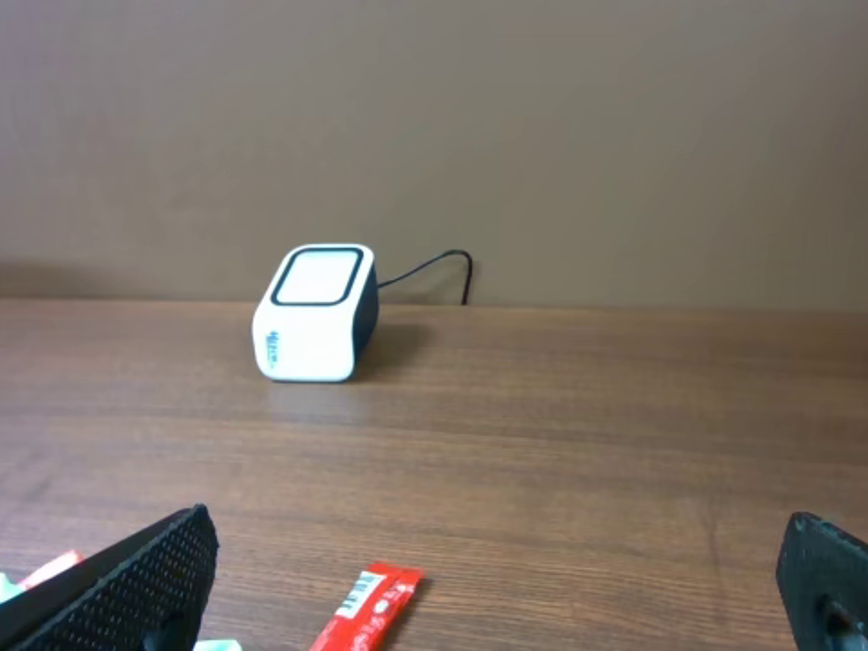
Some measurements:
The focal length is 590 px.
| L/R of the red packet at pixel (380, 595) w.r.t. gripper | left |
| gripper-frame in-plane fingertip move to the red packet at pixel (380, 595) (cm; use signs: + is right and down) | (-6.0, 17.8) |
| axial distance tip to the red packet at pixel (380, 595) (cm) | 14.1 |
